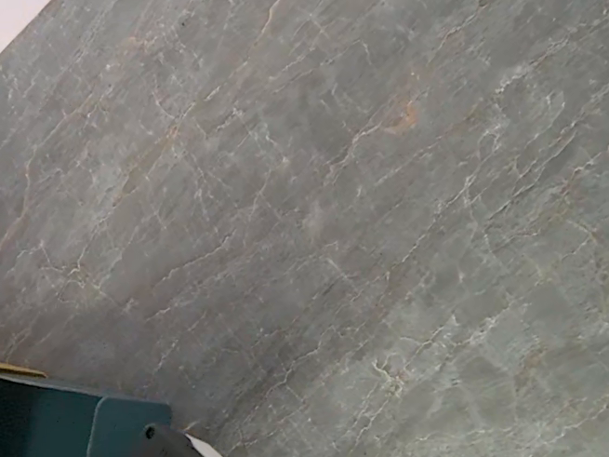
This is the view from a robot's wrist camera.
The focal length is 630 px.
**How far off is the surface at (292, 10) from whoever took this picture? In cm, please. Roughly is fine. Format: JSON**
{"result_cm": 45}

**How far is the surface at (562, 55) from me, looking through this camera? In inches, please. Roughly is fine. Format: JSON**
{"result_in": 14}

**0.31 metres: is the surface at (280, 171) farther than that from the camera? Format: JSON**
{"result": true}

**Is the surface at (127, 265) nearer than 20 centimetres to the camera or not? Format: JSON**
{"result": false}

